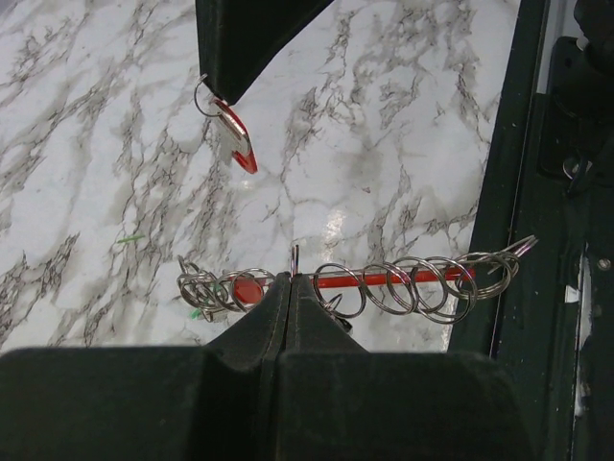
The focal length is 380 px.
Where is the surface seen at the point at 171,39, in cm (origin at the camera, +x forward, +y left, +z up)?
(50.2, 18.7, 26.3)

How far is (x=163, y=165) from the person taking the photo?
1.364 ft

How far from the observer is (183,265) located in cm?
34.6

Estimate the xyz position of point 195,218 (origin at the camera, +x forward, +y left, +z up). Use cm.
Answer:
(38.4, 11.7, 1.7)

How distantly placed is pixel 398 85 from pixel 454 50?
3.59 inches

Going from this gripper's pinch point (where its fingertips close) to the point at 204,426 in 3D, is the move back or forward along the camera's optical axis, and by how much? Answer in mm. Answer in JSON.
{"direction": "back", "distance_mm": 111}

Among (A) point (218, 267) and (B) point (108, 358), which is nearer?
(B) point (108, 358)

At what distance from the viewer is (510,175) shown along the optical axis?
1.273ft

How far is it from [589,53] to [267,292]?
0.410m

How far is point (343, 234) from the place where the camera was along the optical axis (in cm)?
36.5

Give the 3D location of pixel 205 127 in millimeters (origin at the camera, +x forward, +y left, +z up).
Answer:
(434, 120, 125)

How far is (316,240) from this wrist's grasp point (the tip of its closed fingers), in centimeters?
21.7

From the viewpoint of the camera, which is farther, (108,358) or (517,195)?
(517,195)

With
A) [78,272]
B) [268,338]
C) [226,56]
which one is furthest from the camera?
[78,272]

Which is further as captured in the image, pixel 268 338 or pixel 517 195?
pixel 517 195

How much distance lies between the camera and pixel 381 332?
325mm

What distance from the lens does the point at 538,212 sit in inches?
14.22

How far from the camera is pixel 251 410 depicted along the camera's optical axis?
2.05 inches

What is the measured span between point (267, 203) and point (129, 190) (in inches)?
6.06

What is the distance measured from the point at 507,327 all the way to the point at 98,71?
0.560 metres

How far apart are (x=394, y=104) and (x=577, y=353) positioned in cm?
30.2

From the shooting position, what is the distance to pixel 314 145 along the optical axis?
0.412m

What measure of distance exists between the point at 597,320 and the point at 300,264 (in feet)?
0.846

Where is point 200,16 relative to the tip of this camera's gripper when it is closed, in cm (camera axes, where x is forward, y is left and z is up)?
(-1.4, 3.3, 9.8)

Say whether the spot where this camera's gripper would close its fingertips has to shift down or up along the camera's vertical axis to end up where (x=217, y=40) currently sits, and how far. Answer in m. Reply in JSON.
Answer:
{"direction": "up", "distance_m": 0.088}

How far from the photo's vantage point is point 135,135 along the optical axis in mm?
437

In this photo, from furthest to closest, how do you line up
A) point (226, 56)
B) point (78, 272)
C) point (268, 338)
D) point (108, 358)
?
1. point (78, 272)
2. point (226, 56)
3. point (268, 338)
4. point (108, 358)
